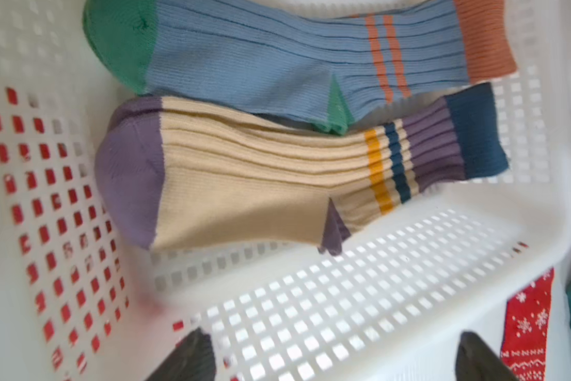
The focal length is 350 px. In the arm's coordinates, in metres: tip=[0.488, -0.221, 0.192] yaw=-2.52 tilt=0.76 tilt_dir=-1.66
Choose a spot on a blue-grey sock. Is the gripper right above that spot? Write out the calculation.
Blue-grey sock: pixel (259, 59)
Where the gripper would land: (206, 250)
Gap right in the image ≈ 0.024 m
Gap up in the image ≈ 0.118 m
Image right, in the arm's axes = (cos(yaw), sin(yaw)) = (cos(-2.52), sin(-2.52)) = (-0.813, -0.582)
Image up, in the arm's axes = (-sin(yaw), cos(yaw)) = (0.582, -0.813)
Move = gap right × image right + gap up × image up = 0.024 × (-0.813, -0.582) + 0.118 × (0.582, -0.813) = (0.049, -0.110) m
New position = tip + move = (0.488, -0.221) + (0.049, -0.110) = (0.537, -0.331) m
Length of the move = √(0.049² + (-0.110)²) = 0.120 m
Lined up (within 0.02 m)? 0.120 ≥ 0.02, so no
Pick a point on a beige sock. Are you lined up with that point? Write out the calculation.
Beige sock: pixel (259, 177)
Where the gripper would land: (206, 250)
Gap right in the image ≈ 0.029 m
Gap up in the image ≈ 0.046 m
Image right, in the arm's axes = (cos(yaw), sin(yaw)) = (cos(-2.52), sin(-2.52)) = (-0.813, -0.582)
Image up, in the arm's axes = (-sin(yaw), cos(yaw)) = (0.582, -0.813)
Move = gap right × image right + gap up × image up = 0.029 × (-0.813, -0.582) + 0.046 × (0.582, -0.813) = (0.003, -0.054) m
New position = tip + move = (0.488, -0.221) + (0.003, -0.054) = (0.491, -0.275) m
Length of the move = √(0.003² + (-0.054)²) = 0.054 m
Lined up (within 0.02 m)? 0.054 ≥ 0.02, so no
